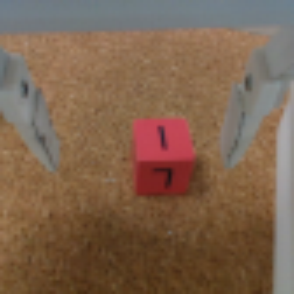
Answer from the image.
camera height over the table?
The camera is at 8.0 inches.
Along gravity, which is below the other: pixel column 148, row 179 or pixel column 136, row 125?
Pixel column 148, row 179 is lower.
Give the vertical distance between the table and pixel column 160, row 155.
It's 1.4 inches up.
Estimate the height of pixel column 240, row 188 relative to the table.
It's 0.0 inches up.
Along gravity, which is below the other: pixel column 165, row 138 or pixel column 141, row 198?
It's pixel column 141, row 198.
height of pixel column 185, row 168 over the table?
It's 1.1 inches up.
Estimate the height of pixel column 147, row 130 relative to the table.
Its height is 1.4 inches.
